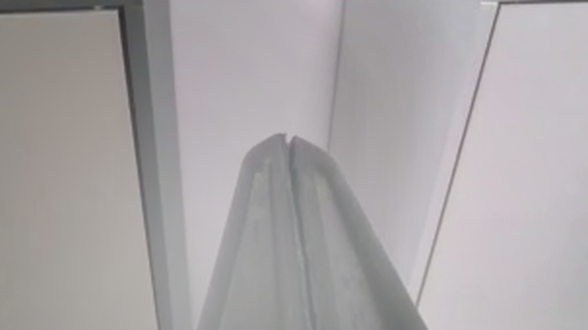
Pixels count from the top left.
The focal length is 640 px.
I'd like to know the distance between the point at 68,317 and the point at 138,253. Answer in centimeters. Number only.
7.1
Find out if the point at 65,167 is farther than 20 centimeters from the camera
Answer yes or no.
yes
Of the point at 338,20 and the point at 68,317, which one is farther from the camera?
point at 338,20
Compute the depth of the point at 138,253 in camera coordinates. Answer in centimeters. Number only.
34.2
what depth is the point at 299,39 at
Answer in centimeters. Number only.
53.5
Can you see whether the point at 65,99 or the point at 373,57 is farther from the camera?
point at 373,57
